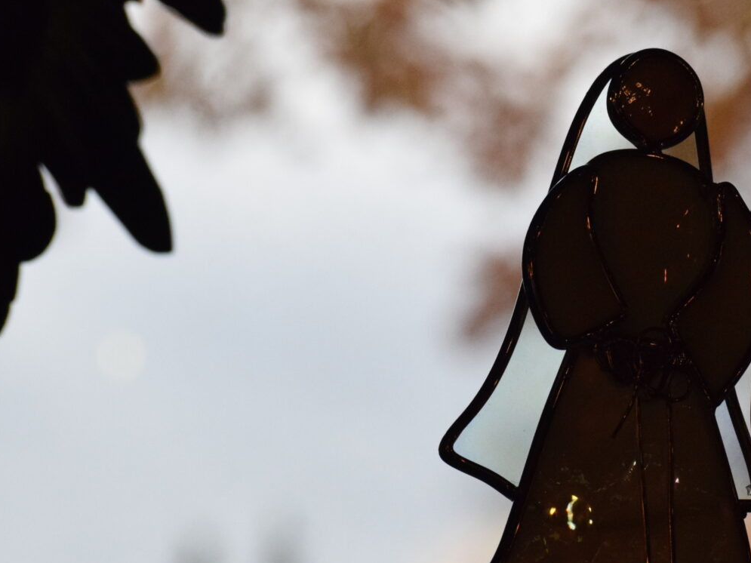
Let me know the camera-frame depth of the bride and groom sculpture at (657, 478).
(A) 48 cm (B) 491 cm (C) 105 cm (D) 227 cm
A
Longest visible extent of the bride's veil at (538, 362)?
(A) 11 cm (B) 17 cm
A
